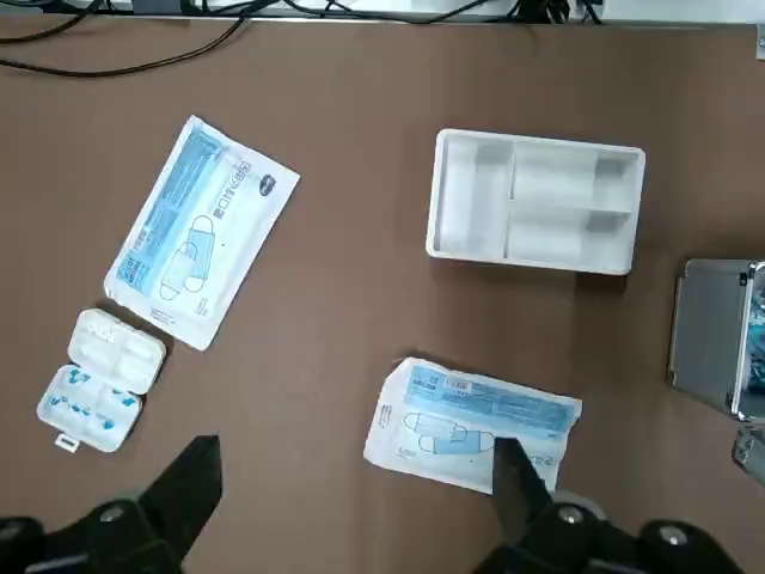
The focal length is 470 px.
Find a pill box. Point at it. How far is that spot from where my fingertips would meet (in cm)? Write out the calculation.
Where the fingertips would meet: pixel (360, 444), depth: about 15.6 cm
Pill box: pixel (91, 401), depth: about 57.1 cm
Ahead = object depth - fingertip depth = 57.1 - 15.6 = 41.5 cm
Right of the fingertips: about -35.6 cm
Down from the fingertips: about 8.3 cm
Straight-line distance = sqrt(ahead^2 + right^2 + down^2) = sqrt(41.5^2 + (-35.6)^2 + 8.3^2) = 55.3 cm
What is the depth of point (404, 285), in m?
0.566
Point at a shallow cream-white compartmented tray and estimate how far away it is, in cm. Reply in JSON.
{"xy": [516, 200], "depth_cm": 55.2}
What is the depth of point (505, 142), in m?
0.530
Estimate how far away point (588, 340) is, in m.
0.568
